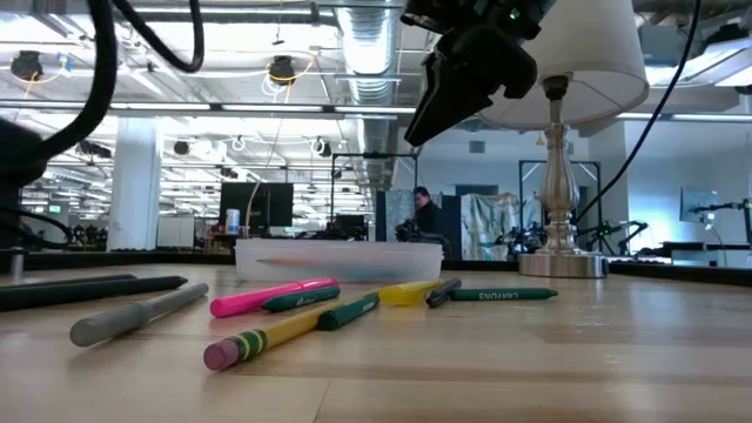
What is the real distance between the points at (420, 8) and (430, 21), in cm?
2.1
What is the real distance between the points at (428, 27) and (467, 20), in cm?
5.1
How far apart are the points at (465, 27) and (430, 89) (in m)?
0.070
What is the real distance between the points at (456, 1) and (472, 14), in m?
0.023
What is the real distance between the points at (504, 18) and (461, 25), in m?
0.036
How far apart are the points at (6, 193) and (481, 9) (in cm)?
34.5
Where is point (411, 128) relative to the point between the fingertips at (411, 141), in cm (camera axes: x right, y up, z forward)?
0.1, 1.4, 0.7
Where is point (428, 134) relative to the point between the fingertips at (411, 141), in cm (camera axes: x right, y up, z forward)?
1.3, 0.3, -2.0
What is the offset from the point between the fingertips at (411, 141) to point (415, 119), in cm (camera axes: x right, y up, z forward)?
0.4, 2.3, 0.6
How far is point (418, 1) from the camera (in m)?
0.320
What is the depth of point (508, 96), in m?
0.301
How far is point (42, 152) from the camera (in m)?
0.193
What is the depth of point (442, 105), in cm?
34.4
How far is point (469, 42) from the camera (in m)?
0.269
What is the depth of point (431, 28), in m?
0.363
